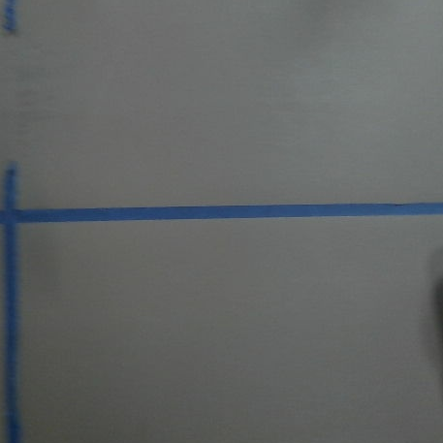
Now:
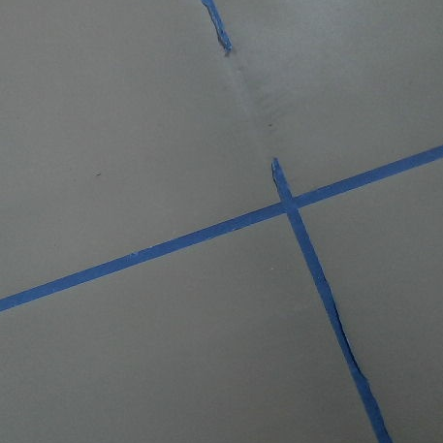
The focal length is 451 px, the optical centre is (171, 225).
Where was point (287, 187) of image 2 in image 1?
[15, 197]
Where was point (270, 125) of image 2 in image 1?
[24, 125]
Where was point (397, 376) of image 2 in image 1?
[50, 431]
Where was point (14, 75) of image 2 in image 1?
out of view
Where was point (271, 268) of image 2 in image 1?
out of view
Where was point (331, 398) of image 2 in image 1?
out of view
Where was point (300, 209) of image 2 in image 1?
[18, 224]
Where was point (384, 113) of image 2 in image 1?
[144, 153]
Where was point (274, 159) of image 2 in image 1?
[13, 163]
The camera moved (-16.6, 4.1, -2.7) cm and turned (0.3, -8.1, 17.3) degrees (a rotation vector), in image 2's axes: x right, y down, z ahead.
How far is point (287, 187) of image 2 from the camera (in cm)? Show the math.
Same point in image 1: (15, 197)
Lens distortion: small
With the camera's turn undone = (15, 197) rotated by (-0.3, 8.1, -17.3) degrees = (82, 237)
Shift in x = 82 - 287 = -205 px
Pixels from centre = 82 - 171 = -89 px
Depth = (focal length · move right - pixels from centre · move ahead) / shift = (451 · (-16.6) - (-89) · (-2.7)) / (-205) = (-7486.6 - 240.3) / (-205) = -7726.9 / (-205) = 37.7 cm
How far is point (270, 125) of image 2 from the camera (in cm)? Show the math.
Same point in image 1: (24, 125)
Lens distortion: small
With the camera's turn undone = (24, 125) rotated by (-0.3, 8.1, -17.3) degrees = (70, 168)
Shift in x = 70 - 270 = -200 px
Pixels from centre = 70 - 171 = -101 px
Depth = (focal length · move right - pixels from centre · move ahead) / shift = (451 · (-16.6) - (-101) · (-2.7)) / (-200) = (-7486.6 - 272.7) / (-200) = -7759.3 / (-200) = 38.8 cm
